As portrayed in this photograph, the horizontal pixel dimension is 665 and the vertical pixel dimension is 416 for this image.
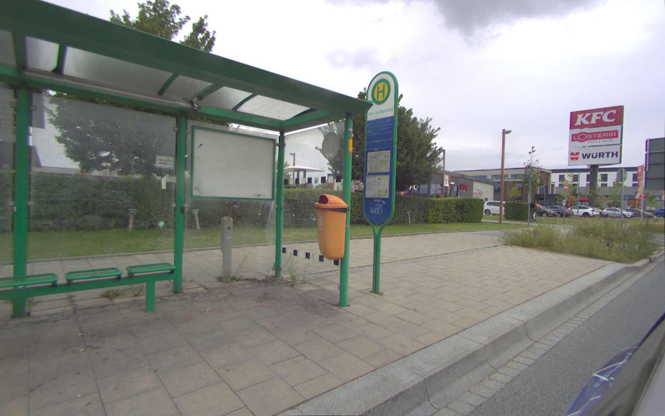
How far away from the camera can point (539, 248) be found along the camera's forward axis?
9847 millimetres

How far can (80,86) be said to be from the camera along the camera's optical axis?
3492 millimetres

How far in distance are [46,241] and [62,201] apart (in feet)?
6.46

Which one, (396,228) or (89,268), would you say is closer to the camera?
(89,268)

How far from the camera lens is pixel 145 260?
19.6 ft

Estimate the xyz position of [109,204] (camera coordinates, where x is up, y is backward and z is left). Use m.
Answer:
(-0.02, -9.30, 5.90)

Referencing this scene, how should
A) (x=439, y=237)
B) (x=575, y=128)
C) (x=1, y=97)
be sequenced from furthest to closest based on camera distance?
(x=575, y=128)
(x=439, y=237)
(x=1, y=97)

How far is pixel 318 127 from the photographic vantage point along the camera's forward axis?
4.61 metres

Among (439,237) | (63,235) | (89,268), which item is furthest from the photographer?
(439,237)

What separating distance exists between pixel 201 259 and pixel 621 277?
8.39 m

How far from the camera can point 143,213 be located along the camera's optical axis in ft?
32.0

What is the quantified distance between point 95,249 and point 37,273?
1.60m

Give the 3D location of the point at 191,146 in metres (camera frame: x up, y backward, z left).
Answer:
(0.71, -4.42, 1.76)

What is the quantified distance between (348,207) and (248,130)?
1922mm

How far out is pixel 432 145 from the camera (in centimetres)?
1624

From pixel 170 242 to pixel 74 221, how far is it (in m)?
3.35

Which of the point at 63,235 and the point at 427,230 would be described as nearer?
the point at 63,235

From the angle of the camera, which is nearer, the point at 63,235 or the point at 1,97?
the point at 1,97

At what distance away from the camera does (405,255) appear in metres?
7.60

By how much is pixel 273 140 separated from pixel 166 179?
1.65 metres

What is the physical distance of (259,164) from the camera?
200 inches

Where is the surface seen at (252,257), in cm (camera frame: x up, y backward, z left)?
(-100, -670, 148)

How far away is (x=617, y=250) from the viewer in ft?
32.3
